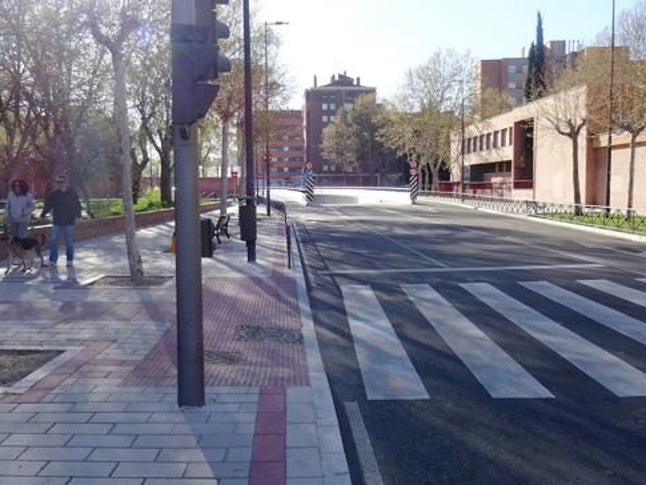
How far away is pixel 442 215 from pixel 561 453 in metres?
32.7

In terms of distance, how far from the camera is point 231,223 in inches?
1203

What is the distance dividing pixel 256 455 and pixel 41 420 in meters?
1.72

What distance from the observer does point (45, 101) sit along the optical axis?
22542 mm

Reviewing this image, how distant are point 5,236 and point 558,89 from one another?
1094 inches

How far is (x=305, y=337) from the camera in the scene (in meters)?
7.63

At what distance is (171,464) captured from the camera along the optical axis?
4.11 m

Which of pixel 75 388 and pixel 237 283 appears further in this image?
pixel 237 283

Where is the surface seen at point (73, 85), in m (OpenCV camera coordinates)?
(-9.02, -5.67, 24.01)

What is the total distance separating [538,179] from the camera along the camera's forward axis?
4582cm

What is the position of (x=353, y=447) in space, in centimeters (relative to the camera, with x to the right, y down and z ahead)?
(21, 142, 468)

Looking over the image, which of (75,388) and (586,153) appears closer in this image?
(75,388)

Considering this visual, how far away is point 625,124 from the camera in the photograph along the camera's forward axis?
2721 cm

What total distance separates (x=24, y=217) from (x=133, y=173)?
26750 mm

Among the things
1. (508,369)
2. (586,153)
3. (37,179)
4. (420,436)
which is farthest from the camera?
(37,179)

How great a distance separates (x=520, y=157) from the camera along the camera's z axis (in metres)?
52.5

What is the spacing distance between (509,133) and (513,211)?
58.9ft

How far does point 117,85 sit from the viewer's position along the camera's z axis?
10917 millimetres

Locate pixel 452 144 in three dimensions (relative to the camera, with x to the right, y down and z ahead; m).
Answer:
(13.36, -10.14, 70.20)

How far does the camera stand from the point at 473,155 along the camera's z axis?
64.5 m

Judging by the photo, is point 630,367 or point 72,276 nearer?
point 630,367

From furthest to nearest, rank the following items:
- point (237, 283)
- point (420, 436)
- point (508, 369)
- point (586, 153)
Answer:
point (586, 153), point (237, 283), point (508, 369), point (420, 436)

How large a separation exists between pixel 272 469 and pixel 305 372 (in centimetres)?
219
